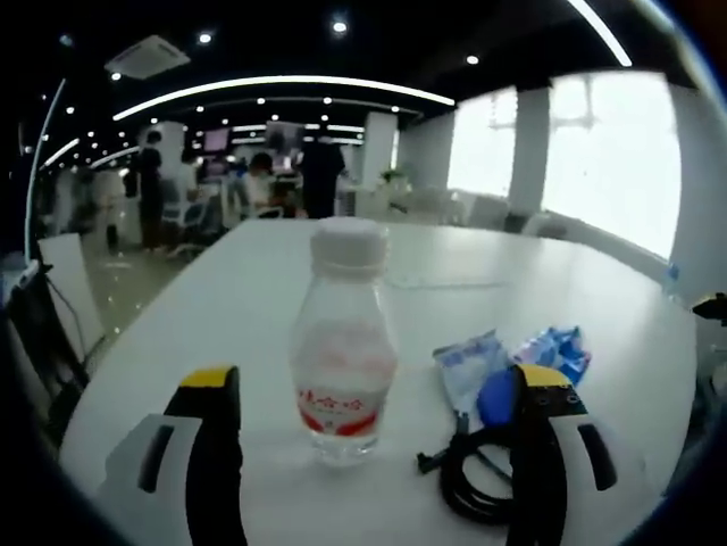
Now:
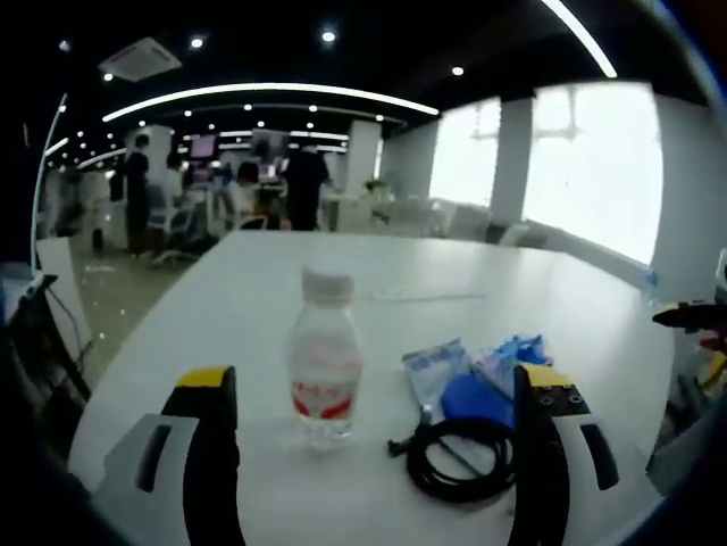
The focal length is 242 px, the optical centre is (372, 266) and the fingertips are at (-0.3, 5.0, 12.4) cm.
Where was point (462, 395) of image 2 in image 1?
[501, 396]
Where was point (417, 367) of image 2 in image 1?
[450, 363]
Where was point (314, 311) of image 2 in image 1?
[327, 286]
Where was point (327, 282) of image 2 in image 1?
[349, 244]
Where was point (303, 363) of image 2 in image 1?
[312, 360]
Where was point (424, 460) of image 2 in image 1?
[461, 476]
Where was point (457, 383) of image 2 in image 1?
[494, 382]
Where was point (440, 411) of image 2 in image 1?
[477, 415]
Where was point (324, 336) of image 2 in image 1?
[340, 322]
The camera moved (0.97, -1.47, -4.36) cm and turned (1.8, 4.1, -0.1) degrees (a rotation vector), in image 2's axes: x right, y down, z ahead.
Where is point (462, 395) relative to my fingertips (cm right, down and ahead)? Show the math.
Same point in image 1: (501, 396)
Lens distortion: too large to triangulate
Depth ≈ 24.8 cm
Right of the camera ≈ 10.9 cm
Down from the camera ≈ 15.5 cm
From the fingertips = (right, down, depth) − fingertips = (10.9, 15.5, 24.8) − (-0.3, 5.0, 12.4) = (11.2, 10.5, 12.4) cm
If I closed now, would that point be between the fingertips? no
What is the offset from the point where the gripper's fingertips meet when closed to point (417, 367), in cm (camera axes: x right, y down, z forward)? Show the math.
Same point in image 1: (450, 363)
Lens distortion: too large to triangulate
Depth ≈ 28.6 cm
Right of the camera ≈ 5.7 cm
Down from the camera ≈ 12.9 cm
From the fingertips = (right, down, depth) − fingertips = (5.7, 12.9, 28.6) − (-0.3, 5.0, 12.4) = (6.0, 7.9, 16.2) cm
If I closed now, would that point be between the fingertips? no
